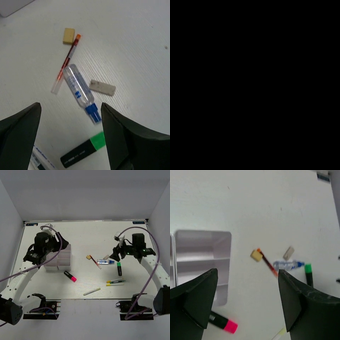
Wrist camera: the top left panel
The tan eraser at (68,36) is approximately 24 mm in width.
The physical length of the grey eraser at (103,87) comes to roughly 54 mm.
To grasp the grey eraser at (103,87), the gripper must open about 22 mm.
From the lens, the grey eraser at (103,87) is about 300 mm away.
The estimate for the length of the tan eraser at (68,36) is 36 mm.
